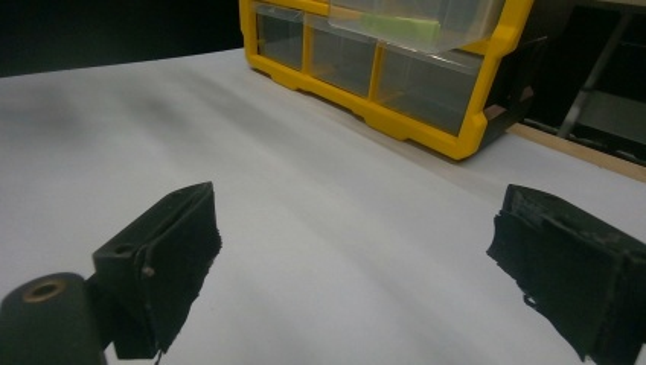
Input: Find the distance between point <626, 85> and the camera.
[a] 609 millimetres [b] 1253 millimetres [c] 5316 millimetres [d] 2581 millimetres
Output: [b] 1253 millimetres
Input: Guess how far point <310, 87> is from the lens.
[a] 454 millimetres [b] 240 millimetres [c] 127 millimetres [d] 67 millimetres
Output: [a] 454 millimetres
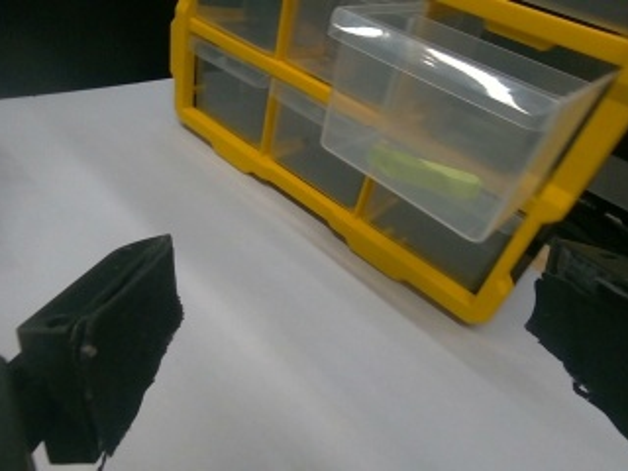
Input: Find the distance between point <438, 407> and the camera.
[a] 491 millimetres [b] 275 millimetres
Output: [b] 275 millimetres
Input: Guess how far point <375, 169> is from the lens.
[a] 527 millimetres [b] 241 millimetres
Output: [b] 241 millimetres
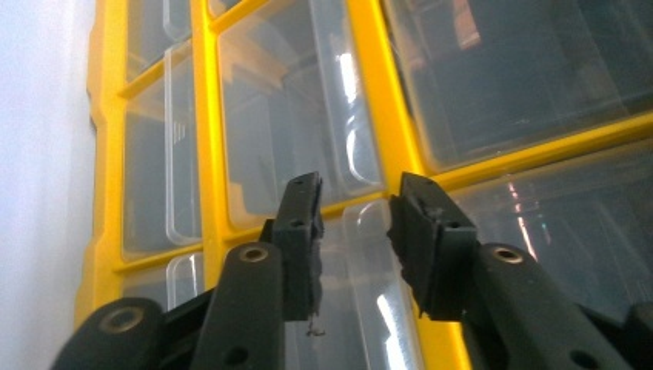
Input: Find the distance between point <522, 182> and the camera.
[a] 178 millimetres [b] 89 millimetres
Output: [b] 89 millimetres
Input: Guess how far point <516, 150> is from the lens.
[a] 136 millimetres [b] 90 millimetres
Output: [b] 90 millimetres
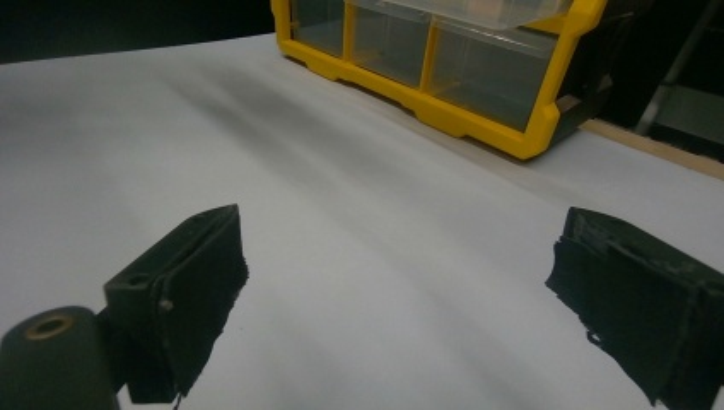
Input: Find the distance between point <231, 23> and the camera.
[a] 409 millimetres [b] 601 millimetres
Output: [b] 601 millimetres
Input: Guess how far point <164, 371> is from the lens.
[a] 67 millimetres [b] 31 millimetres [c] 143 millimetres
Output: [a] 67 millimetres
